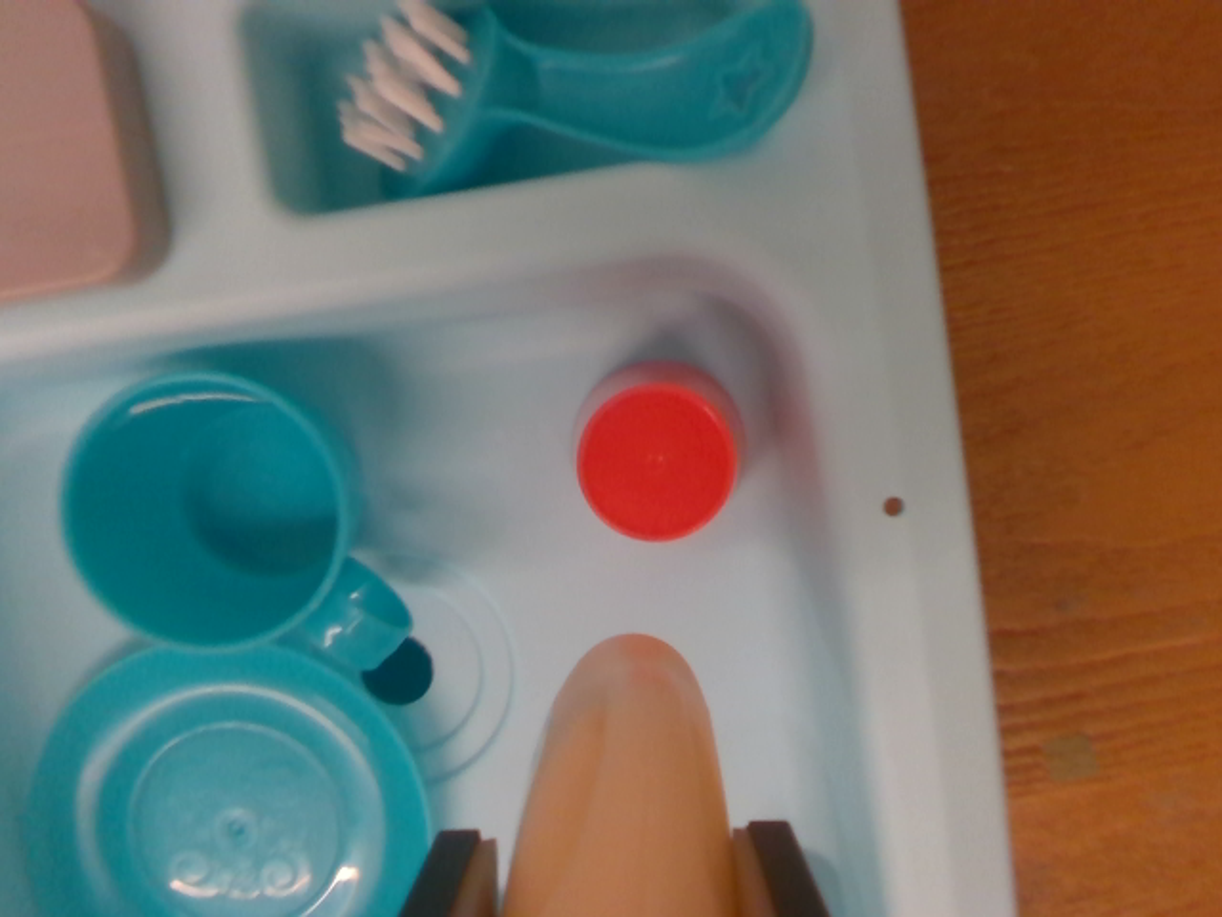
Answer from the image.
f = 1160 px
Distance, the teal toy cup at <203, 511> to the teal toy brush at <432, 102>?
approximately 11.5 cm
